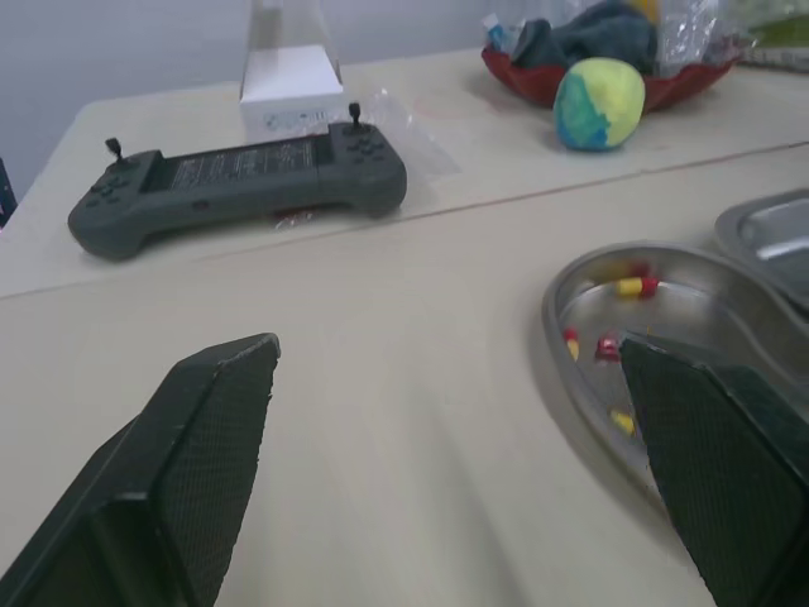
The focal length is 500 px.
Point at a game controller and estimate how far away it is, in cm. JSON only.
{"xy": [147, 195], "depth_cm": 31.3}
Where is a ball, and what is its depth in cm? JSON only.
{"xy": [602, 91], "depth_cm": 36.7}
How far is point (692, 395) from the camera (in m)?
0.076
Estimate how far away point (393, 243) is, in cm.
31.8
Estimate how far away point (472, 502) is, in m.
0.176
